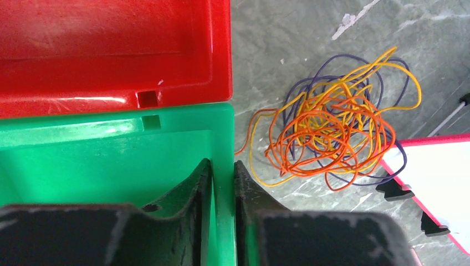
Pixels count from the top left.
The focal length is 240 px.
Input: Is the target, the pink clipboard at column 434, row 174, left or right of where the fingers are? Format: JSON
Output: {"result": "right"}
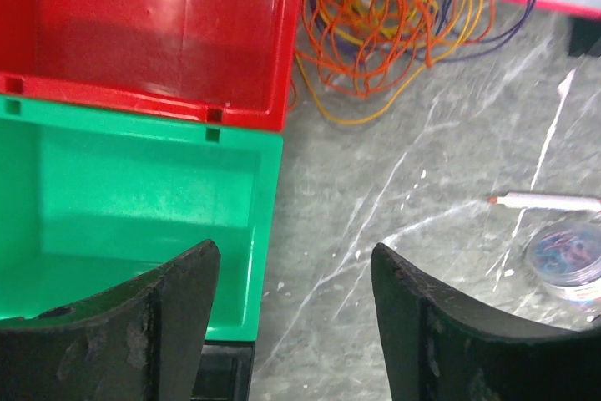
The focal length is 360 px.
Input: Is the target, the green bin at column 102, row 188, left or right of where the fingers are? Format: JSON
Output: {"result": "left"}
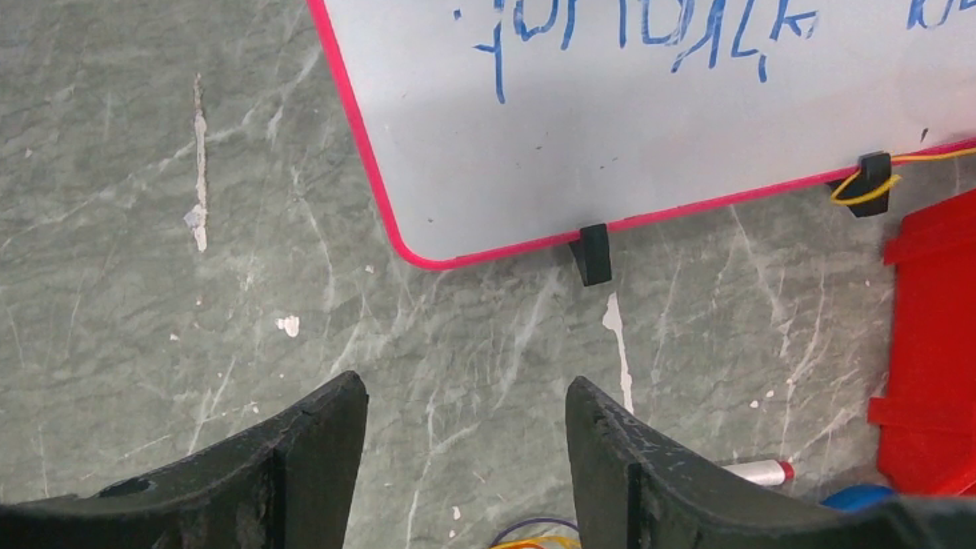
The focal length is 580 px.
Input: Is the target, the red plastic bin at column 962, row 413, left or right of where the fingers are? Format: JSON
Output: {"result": "right"}
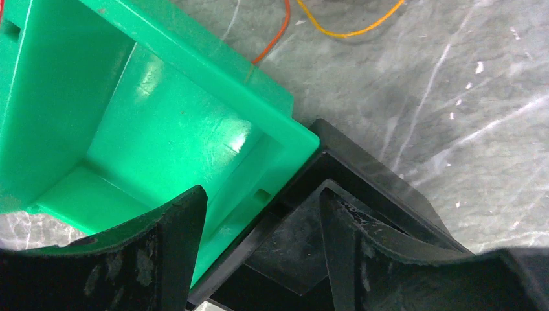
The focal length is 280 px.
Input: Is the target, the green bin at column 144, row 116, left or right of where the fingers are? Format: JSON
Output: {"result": "left"}
